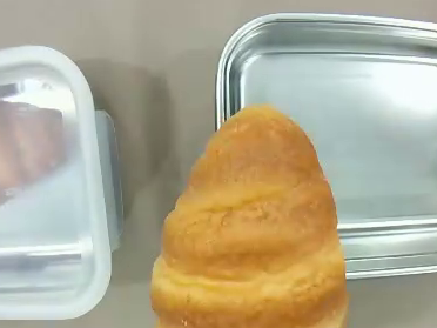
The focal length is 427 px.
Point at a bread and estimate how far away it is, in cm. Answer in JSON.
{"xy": [249, 287], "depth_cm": 10.0}
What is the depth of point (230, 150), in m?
0.101
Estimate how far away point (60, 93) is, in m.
0.219
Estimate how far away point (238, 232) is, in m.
0.098
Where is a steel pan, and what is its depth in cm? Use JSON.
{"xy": [395, 133], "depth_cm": 24.4}
